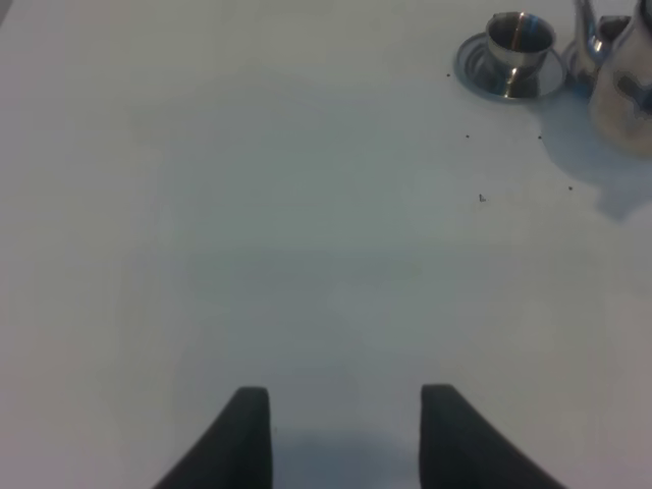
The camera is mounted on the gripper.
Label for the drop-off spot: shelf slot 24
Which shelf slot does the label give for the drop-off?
Shelf slot 24

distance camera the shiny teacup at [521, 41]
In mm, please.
Roughly 497 mm from the viewpoint.

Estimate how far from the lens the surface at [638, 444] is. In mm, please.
Maybe 332 mm.

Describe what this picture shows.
A gripper's two fingers reach over a mostly empty pale table, with shiny metal cups, a saucer and part of a spouted pot in the top right corner.

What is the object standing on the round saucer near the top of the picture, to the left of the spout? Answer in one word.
Cup

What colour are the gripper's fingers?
The gripper's fingers are black.

